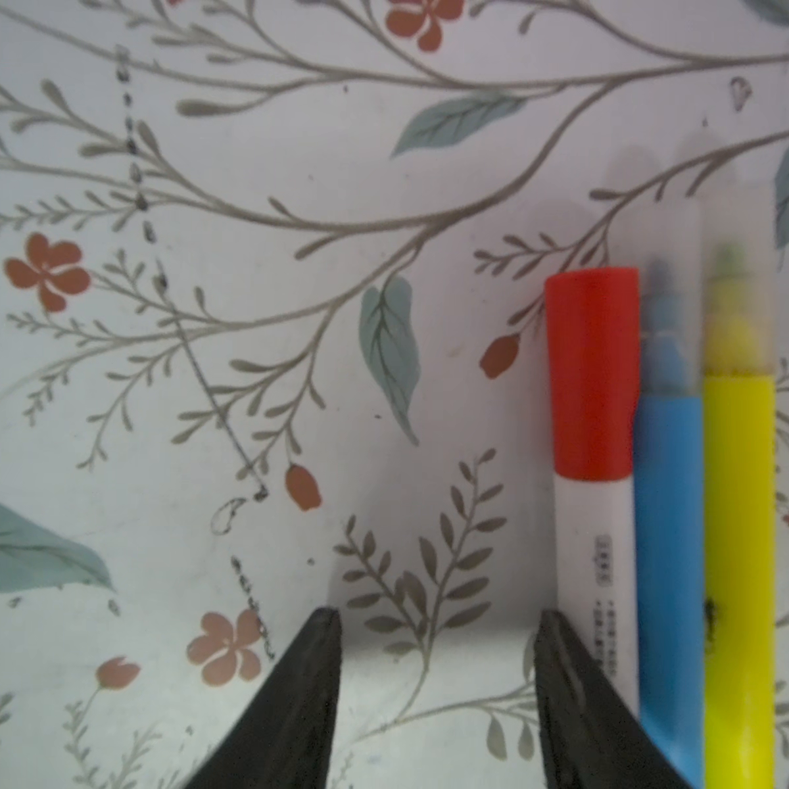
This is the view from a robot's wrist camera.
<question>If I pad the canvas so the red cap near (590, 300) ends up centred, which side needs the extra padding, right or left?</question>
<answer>right</answer>
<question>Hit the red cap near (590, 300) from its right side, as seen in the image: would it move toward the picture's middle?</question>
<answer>yes</answer>
